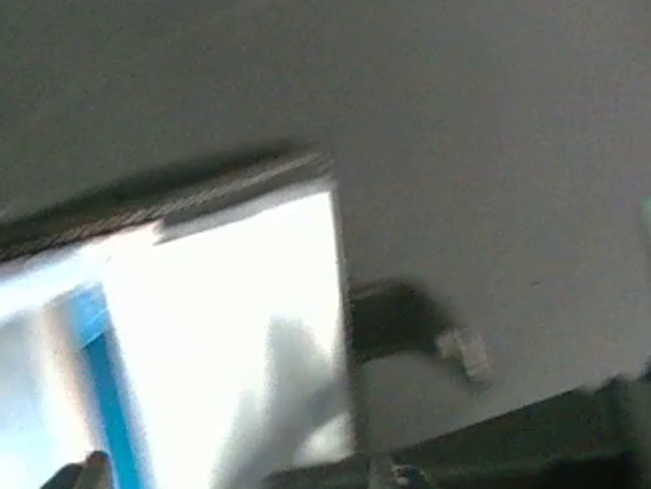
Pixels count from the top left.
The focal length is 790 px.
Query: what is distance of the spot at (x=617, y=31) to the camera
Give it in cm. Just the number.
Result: 34.5
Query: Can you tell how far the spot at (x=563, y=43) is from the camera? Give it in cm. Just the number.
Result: 30.6
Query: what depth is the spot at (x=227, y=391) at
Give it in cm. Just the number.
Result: 17.5
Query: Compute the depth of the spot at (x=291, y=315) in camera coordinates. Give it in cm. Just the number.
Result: 18.9
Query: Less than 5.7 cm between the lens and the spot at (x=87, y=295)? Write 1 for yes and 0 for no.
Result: 0
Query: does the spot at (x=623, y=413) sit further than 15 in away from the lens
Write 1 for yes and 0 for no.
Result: 0
